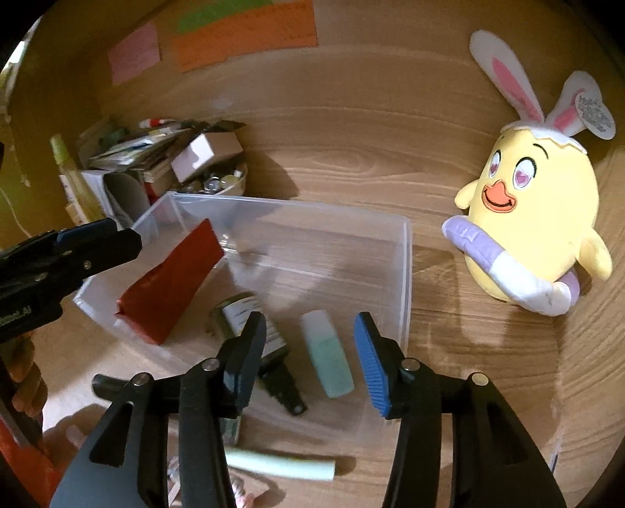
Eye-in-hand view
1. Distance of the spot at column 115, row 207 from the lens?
23.3 cm
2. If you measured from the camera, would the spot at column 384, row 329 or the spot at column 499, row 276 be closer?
the spot at column 499, row 276
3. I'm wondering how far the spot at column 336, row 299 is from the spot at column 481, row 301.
15.4 cm
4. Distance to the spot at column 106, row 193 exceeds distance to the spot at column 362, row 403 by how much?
5.7 cm
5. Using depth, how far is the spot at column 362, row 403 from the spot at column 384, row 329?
6.8 cm
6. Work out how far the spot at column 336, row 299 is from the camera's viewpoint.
22.3 cm
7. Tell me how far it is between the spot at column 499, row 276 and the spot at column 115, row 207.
41.0 cm
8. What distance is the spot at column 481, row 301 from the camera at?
20.2 cm
